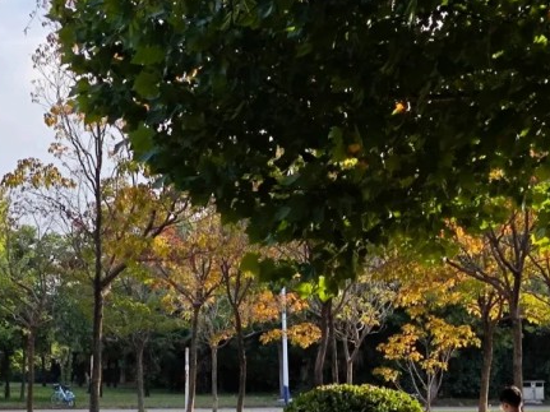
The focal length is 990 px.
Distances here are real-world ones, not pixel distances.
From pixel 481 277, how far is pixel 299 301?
6.07 m

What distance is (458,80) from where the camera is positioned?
27.8 ft

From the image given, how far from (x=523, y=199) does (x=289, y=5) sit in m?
4.23

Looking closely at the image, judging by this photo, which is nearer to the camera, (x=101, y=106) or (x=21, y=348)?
(x=101, y=106)

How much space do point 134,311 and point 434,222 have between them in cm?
2835

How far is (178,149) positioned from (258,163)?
0.64 m

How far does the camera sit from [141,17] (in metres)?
7.20

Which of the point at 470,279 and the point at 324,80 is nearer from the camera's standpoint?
the point at 324,80

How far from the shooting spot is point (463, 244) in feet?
74.2

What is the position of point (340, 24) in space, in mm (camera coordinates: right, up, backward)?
(474, 1321, -7245)

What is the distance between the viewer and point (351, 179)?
8052mm

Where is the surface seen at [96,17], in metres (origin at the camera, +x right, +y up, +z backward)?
(-1.49, 1.57, -8.25)

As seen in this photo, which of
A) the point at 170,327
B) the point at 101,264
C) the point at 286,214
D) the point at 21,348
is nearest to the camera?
the point at 286,214

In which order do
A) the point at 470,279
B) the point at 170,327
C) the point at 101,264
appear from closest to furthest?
the point at 101,264 < the point at 470,279 < the point at 170,327

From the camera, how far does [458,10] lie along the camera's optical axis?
26.4 feet

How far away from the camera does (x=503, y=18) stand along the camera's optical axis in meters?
8.05

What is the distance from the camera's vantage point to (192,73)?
26.6ft

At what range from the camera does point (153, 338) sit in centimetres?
5111

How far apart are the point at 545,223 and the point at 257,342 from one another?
42.7 meters

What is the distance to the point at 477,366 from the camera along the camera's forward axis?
49440 millimetres

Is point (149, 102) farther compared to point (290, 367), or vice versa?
point (290, 367)

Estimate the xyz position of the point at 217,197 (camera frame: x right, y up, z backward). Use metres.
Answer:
(-0.44, 0.07, -7.51)

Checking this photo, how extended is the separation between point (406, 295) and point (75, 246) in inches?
333
